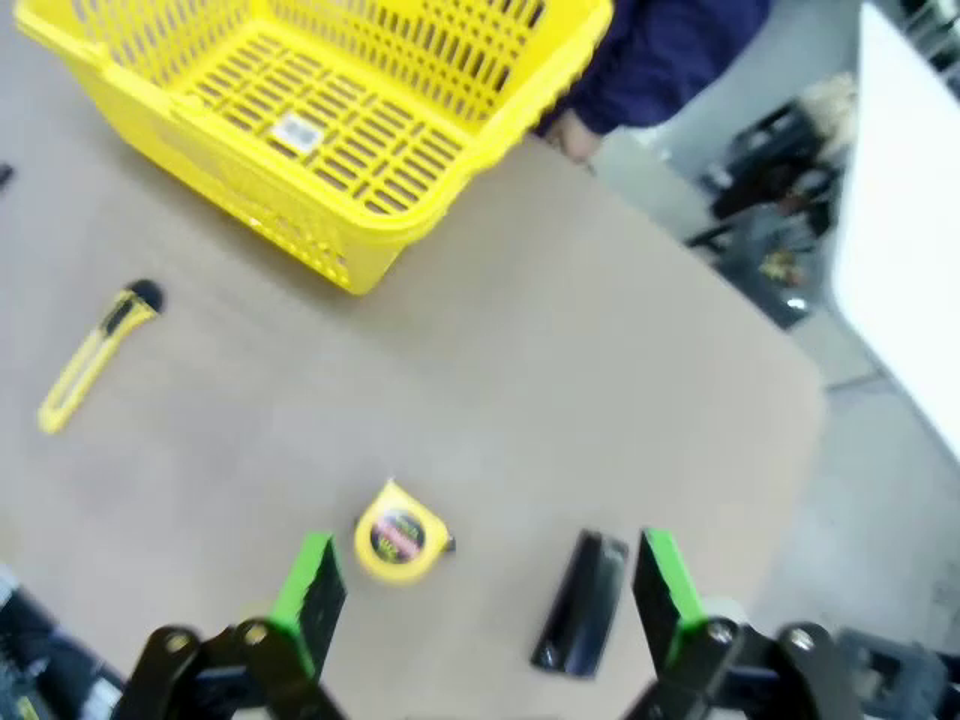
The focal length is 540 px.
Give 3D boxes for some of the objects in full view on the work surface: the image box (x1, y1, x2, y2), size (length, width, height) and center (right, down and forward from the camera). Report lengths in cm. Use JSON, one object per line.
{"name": "yellow tape measure", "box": [354, 480, 454, 584], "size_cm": [6.2, 6.0, 2.1], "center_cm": [-6.0, 12.6, 36.7]}

